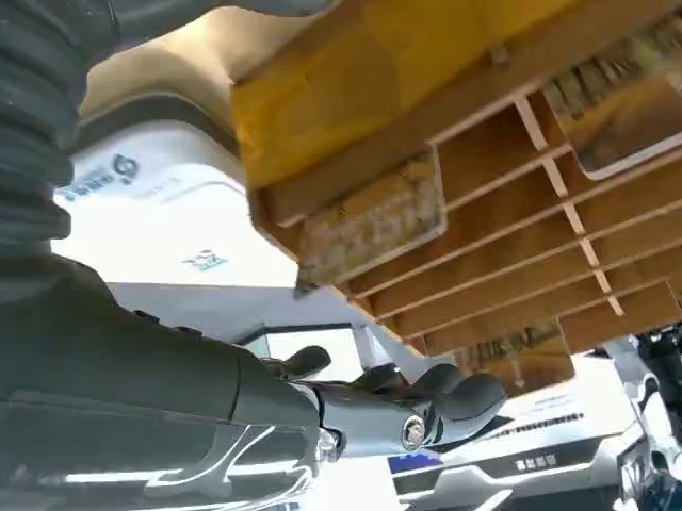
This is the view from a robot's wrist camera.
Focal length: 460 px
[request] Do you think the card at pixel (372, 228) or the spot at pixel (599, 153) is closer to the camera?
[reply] The spot at pixel (599, 153)
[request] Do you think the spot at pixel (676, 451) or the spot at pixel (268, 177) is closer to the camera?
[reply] The spot at pixel (268, 177)
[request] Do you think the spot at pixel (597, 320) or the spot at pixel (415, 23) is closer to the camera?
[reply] The spot at pixel (415, 23)
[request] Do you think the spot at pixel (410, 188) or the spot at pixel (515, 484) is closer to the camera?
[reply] The spot at pixel (410, 188)
